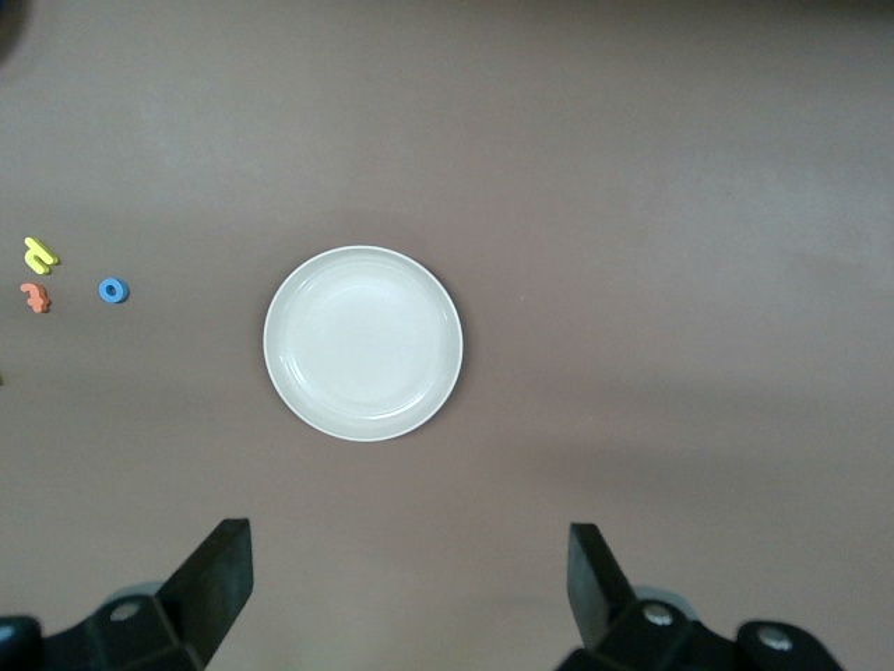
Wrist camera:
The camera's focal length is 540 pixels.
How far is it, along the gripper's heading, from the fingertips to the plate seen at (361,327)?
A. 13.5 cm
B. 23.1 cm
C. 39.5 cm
C
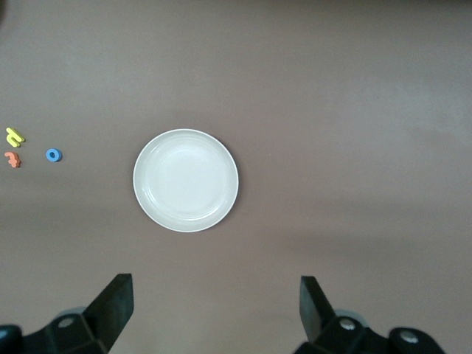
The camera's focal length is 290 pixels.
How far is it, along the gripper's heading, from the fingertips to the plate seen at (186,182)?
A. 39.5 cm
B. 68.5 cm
A
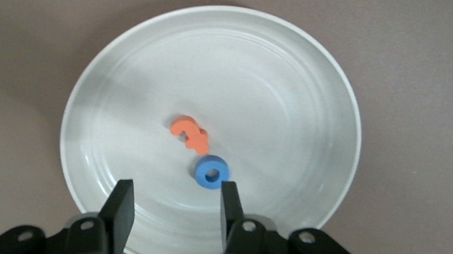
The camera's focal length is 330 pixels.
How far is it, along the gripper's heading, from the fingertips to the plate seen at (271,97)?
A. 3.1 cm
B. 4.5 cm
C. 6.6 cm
C
